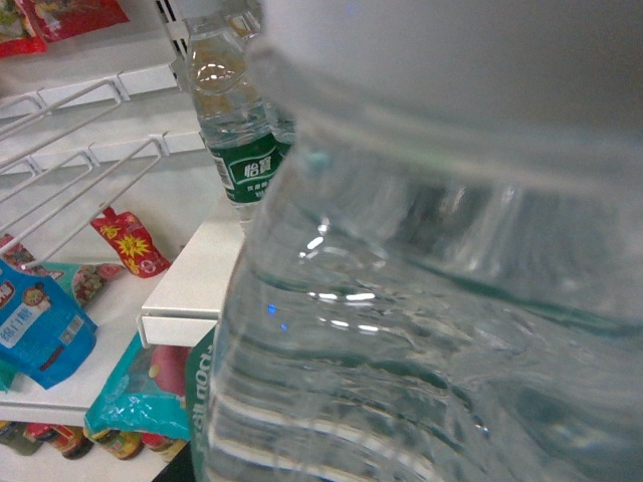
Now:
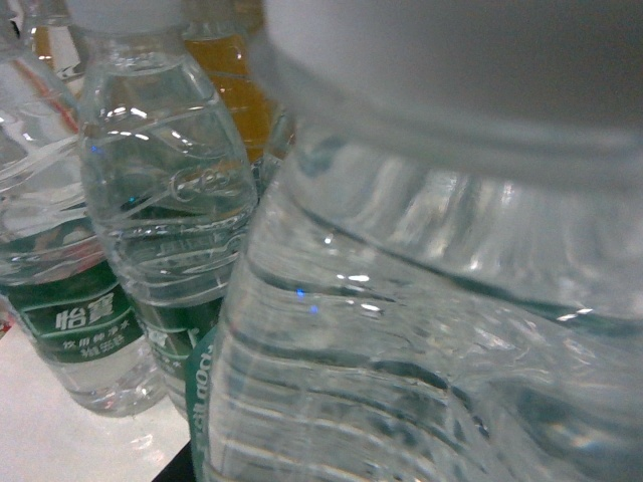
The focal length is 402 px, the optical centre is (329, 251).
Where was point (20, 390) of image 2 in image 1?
[217, 245]
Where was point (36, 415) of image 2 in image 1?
[229, 254]
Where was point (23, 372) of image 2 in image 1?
[217, 237]
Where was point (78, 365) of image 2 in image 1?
[254, 205]
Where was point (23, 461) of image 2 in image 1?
[228, 271]
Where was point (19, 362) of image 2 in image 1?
[213, 234]
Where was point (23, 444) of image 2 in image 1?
[226, 265]
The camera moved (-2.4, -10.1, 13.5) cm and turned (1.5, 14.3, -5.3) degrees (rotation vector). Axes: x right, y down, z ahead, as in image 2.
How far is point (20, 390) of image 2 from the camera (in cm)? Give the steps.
In image 1: (217, 245)
Lens distortion: small
Without the rotation = (217, 245) rotated by (-1.5, -14.3, 5.3) degrees = (99, 239)
Parallax in y = 239 - 390 = -151 px
Pixels from centre = 239 - 251 = -12 px
Depth = (focal length * move down - pixels from centre * move ahead) / parallax = (402 * (-10.1) - (-12) * 13.5) / (-151) = (-4060.2 - (-162)) / (-151) = -3898.2 / (-151) = 25.8 cm
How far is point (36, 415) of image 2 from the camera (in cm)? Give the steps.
In image 1: (229, 254)
Lens distortion: small
Without the rotation = (229, 254) rotated by (-1.5, -14.3, 5.3) degrees = (113, 250)
Parallax in y = 250 - 415 = -165 px
Pixels from centre = 250 - 251 = -1 px
Depth = (focal length * move down - pixels from centre * move ahead) / parallax = (402 * (-10.1) - (-1) * 13.5) / (-165) = (-4060.2 - (-13.5)) / (-165) = -4046.7 / (-165) = 24.5 cm
